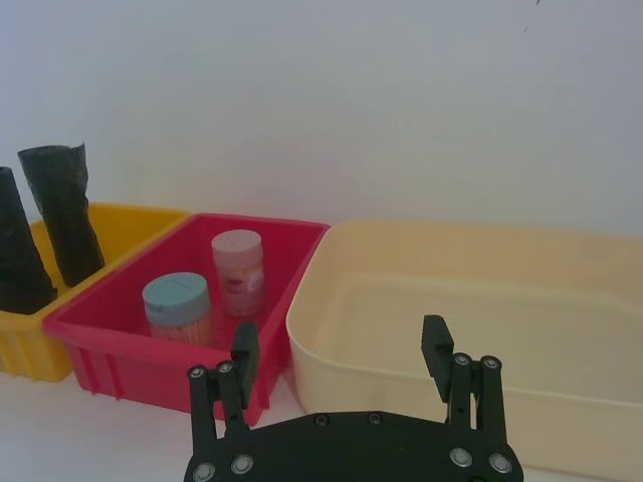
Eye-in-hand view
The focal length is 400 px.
Prompt: From the camera, how far is the spot at 588,22, in cm? Number only.
Response: 36.3

Prompt: How much is the distance from the spot at 431,61 to the spot at 369,333, in cm? Number only.
Response: 29.4

Prompt: Along the viewing direction, how far away is the spot at 299,441, in cm? Number only.
Response: 10.8

Prompt: Any idea how far the spot at 588,22 is from the spot at 374,367, in cm? Number only.
Response: 37.5

Prompt: Estimate depth: the spot at 431,61. Measure in cm. Number only.
Response: 42.0

Prompt: what depth is the spot at 66,443 at
Measure in cm. Number only.
Response: 28.9

